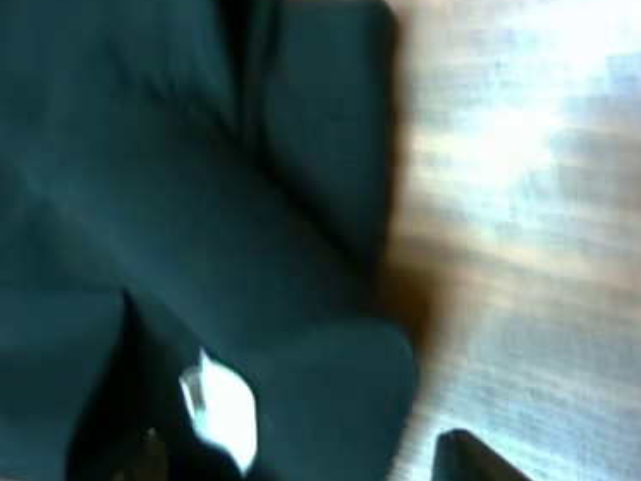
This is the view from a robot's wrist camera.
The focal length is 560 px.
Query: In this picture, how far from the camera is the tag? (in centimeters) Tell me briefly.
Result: Looks like 17.8 centimeters.
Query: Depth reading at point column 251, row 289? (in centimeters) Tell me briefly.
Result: I'd say 15.1 centimeters.
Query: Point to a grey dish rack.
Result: There isn't a grey dish rack in this view.
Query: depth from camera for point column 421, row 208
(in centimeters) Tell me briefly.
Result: 16.2 centimeters or so.
